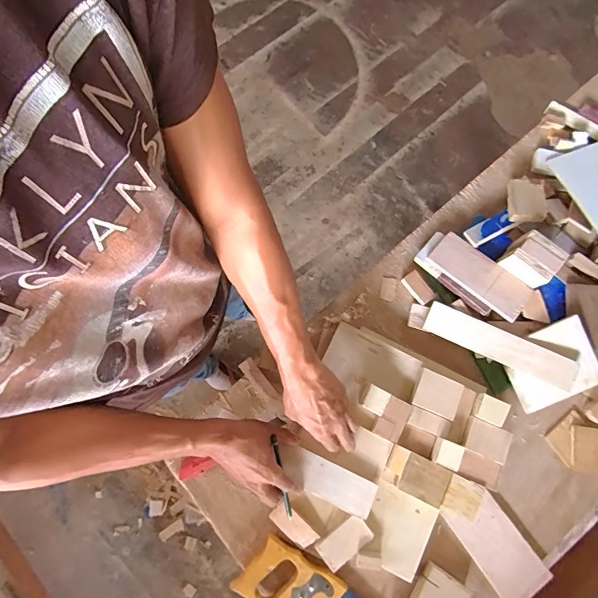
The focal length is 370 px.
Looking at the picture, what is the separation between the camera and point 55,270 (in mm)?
219

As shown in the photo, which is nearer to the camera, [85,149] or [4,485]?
[85,149]

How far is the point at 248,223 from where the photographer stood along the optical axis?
36.5cm

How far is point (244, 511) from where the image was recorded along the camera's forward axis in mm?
596

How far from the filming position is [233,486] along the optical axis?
0.604 metres

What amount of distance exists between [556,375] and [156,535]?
1.326m

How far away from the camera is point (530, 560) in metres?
0.576

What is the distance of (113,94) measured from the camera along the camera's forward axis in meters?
0.201

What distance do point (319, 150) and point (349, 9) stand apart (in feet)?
2.118

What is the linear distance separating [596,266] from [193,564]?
1.429 m

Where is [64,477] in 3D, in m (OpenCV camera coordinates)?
(-0.231, 0.176, 0.370)

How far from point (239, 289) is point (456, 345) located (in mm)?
406

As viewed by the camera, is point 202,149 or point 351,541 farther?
point 351,541

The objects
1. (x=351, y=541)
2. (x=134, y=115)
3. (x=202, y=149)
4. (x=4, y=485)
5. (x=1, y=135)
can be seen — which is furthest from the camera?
(x=351, y=541)

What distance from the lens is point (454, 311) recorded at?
0.629m

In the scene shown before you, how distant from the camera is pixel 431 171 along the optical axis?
5.025 ft

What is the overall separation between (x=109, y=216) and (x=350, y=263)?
4.165 ft

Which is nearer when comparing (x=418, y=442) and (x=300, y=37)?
(x=418, y=442)

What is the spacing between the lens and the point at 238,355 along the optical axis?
4.655 ft

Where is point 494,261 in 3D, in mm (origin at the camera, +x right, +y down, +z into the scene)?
(331, -62, 632)

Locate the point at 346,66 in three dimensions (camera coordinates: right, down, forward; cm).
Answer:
(20.2, -97.9, 157.3)

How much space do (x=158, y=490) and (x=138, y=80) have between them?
54.79 inches

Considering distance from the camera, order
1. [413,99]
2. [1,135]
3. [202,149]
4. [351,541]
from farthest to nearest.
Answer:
[413,99] → [351,541] → [202,149] → [1,135]
